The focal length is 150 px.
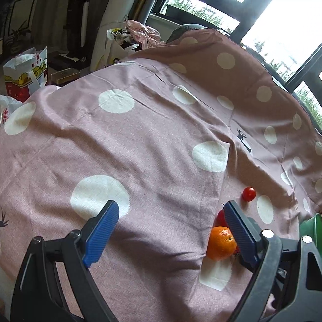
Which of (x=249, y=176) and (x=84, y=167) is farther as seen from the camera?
(x=249, y=176)

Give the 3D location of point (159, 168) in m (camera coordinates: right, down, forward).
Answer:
(-0.002, 0.010, 0.212)

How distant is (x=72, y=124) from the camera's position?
182mm

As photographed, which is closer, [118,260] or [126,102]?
[118,260]

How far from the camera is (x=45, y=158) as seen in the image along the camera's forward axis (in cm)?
15.0

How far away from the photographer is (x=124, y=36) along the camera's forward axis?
1.294ft

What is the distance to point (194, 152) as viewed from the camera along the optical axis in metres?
0.243

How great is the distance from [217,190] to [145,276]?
0.468ft

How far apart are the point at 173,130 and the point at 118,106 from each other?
0.107 m

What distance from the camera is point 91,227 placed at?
8.0cm

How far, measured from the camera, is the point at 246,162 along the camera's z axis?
0.267 metres

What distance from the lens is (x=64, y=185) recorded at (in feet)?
0.480

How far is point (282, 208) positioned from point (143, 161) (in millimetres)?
342

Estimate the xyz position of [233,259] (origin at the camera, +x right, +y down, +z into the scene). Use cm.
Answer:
(10.6, 14.8, 17.3)

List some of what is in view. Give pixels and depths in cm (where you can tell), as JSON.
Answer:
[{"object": "orange", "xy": [220, 243], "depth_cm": 14.4}, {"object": "green bowl", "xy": [315, 235]}]

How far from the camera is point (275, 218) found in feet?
0.834

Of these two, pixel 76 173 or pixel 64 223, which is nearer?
pixel 64 223

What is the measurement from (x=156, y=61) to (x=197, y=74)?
0.492ft
